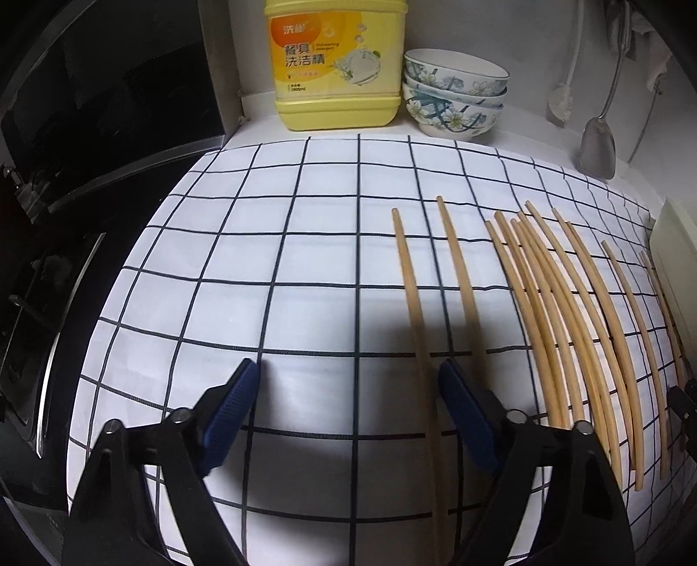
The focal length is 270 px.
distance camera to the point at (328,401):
11.2 centimetres.
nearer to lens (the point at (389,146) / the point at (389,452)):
The point at (389,452).
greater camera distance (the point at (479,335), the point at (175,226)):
The point at (175,226).
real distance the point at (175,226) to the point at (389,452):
19.6 centimetres.
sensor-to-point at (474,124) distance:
21.3 centimetres.
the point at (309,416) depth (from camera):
10.8 centimetres.
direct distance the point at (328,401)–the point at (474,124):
27.9 centimetres.
